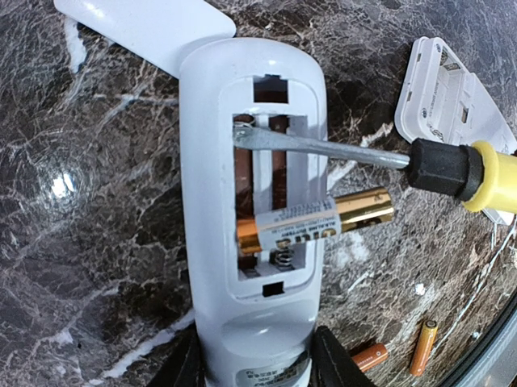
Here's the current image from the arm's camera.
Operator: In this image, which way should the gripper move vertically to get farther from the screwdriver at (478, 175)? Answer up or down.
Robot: down
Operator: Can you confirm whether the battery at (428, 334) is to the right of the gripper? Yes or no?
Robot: yes
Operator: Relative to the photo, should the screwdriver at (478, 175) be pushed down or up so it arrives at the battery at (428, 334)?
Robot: down
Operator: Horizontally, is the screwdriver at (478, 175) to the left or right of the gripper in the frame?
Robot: right
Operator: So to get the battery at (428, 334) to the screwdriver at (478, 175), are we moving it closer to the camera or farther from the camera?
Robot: closer
